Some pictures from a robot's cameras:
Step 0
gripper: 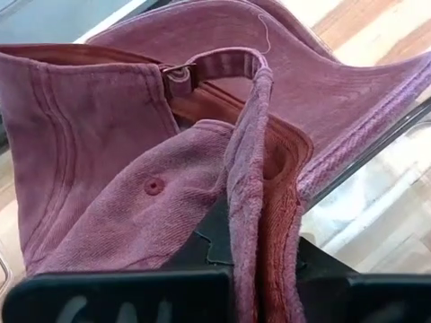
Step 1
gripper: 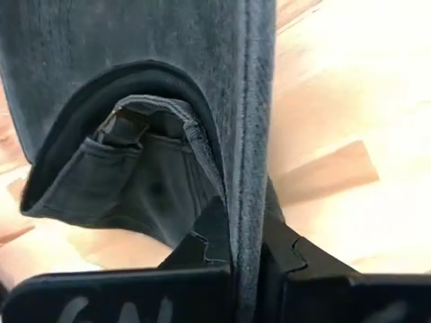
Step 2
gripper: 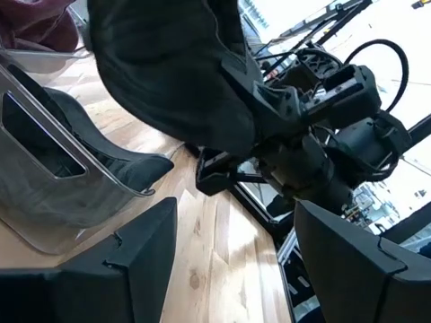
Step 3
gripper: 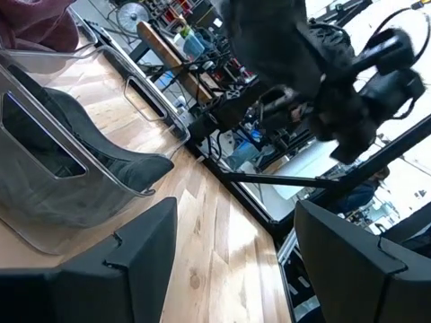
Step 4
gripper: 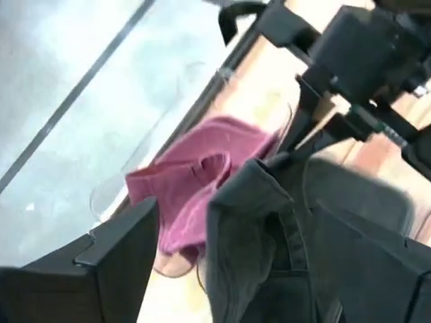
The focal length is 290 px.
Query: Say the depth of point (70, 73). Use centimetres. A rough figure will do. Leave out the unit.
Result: 199
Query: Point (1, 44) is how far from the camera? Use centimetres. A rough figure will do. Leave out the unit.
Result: 230
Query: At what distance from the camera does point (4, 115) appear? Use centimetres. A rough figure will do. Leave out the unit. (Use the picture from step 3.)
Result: 21
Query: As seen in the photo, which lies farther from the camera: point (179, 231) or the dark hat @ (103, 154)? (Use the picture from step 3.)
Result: point (179, 231)
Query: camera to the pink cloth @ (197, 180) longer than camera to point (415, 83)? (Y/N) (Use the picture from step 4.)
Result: Y
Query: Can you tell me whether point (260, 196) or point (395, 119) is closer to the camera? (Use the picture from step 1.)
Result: point (260, 196)
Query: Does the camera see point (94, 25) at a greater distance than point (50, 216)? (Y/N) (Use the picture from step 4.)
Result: Y
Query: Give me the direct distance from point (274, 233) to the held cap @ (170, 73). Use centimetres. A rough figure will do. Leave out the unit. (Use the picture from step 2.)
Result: 74
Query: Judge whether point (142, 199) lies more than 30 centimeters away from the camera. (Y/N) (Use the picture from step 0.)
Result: N
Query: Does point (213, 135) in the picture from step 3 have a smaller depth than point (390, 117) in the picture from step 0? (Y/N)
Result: N
